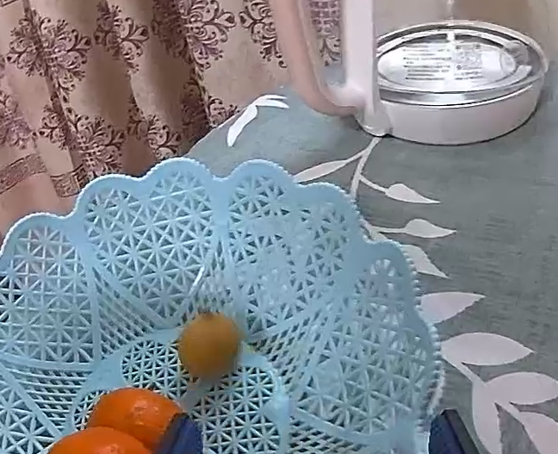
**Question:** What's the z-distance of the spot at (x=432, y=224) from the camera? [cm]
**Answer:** around 28cm

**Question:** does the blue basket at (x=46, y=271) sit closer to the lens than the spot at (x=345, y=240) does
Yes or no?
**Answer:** no

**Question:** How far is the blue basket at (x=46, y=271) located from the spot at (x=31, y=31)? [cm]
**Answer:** around 78cm

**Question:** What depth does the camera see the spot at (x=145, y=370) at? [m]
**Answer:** around 0.23m

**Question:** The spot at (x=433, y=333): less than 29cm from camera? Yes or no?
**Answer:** yes

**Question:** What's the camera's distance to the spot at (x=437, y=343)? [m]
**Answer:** around 0.15m

